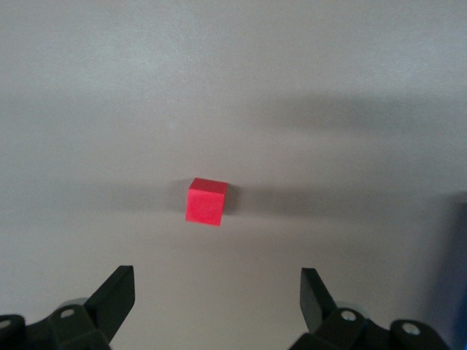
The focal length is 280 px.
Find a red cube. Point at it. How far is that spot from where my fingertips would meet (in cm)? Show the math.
Where the fingertips would meet: at (218, 284), depth ≈ 16.4 cm
Red cube: at (206, 193), depth ≈ 25.1 cm
Forward = object depth − fingertip depth = 25.1 − 16.4 = 8.7 cm
Right of the fingertips ≈ -1.5 cm
Down from the fingertips ≈ -4.9 cm
Distance = √(forward² + right² + down²) = √(8.7² + (-1.5)² + (-4.9)²) = 10.1 cm
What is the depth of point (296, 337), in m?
0.33
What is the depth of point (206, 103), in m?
0.25
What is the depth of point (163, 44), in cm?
24.1
